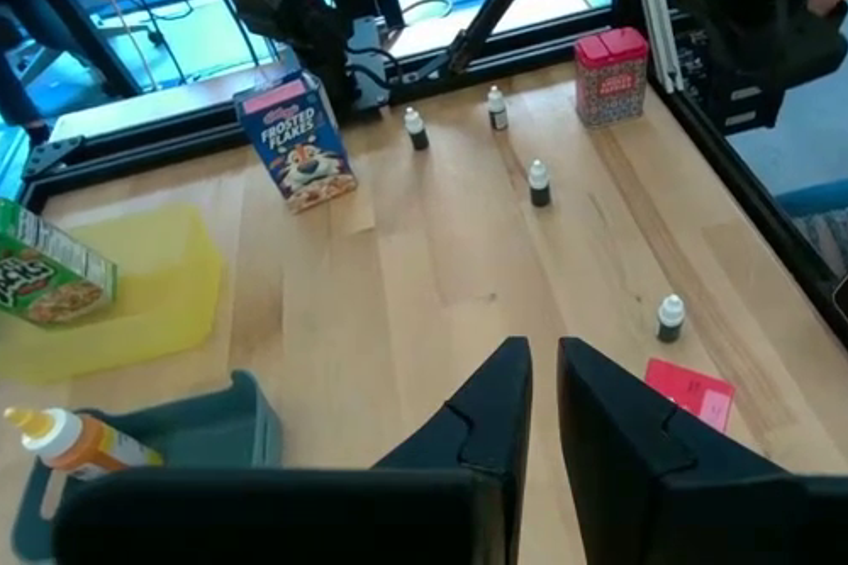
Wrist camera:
(1) From this photo, how wide is the red carton at pixel (609,53) (centimetres)? Spell it out.
Solution: seven centimetres
(2) Which one is closer to the lens, the tray at pixel (214,430) or the red carton at pixel (609,53), in this image?
Solution: the tray
